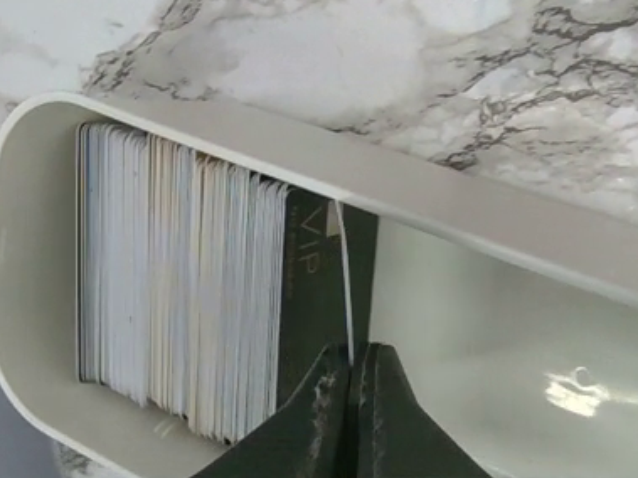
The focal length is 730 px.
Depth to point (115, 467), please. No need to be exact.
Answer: 22 centimetres
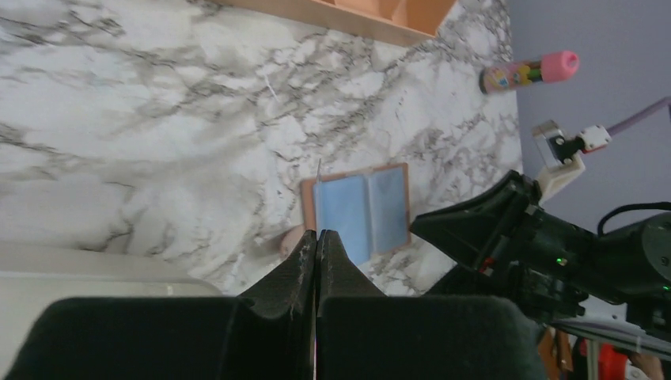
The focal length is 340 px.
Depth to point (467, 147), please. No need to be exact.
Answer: 55 centimetres
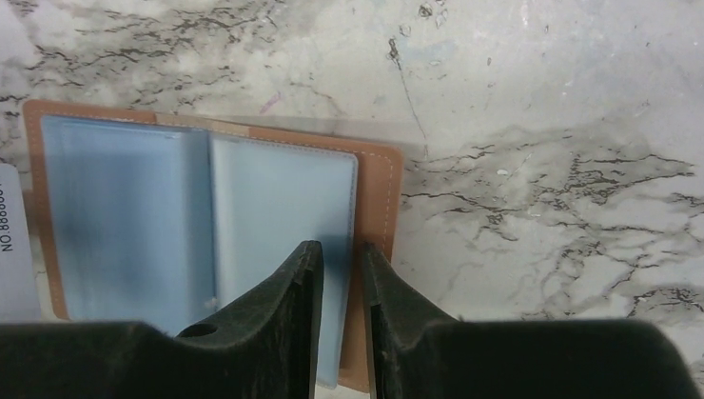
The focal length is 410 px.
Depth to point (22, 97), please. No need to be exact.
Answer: 17 centimetres
